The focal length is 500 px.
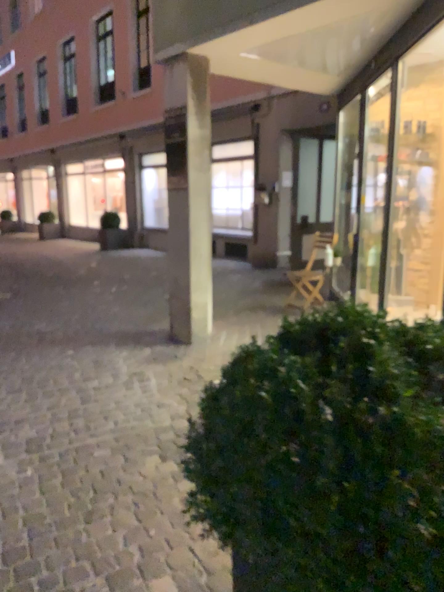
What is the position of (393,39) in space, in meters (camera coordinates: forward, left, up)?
(3.54, -1.22, 1.77)

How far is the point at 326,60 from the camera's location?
13.7ft

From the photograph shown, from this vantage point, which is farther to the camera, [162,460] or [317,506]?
[162,460]

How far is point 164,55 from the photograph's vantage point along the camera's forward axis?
4199mm

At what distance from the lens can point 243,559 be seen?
3.39 ft

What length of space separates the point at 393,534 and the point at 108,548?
1.36 m

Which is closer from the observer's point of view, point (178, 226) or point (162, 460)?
point (162, 460)

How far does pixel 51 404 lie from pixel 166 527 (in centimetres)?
151

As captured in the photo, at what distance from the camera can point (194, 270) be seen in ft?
14.1

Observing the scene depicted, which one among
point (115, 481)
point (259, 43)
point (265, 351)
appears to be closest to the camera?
point (265, 351)

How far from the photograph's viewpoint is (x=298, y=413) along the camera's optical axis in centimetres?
102

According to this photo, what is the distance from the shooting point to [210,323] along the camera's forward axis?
4.69m

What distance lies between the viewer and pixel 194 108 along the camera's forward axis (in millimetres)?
4074

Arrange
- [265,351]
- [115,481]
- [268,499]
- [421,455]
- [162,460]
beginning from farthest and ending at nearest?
[162,460] > [115,481] > [265,351] > [268,499] > [421,455]

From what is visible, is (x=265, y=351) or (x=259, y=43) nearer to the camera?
(x=265, y=351)

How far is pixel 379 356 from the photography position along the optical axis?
1033mm

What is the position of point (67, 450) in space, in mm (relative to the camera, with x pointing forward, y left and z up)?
(2592, 800, -838)

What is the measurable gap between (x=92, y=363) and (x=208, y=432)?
2.88m

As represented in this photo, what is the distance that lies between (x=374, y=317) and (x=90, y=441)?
1.95 m

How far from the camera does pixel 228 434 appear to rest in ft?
3.69

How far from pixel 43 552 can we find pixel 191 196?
2.96 metres

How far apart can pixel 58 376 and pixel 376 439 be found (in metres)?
3.15

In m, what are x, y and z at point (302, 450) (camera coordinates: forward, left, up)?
(0.95, -0.16, -0.31)
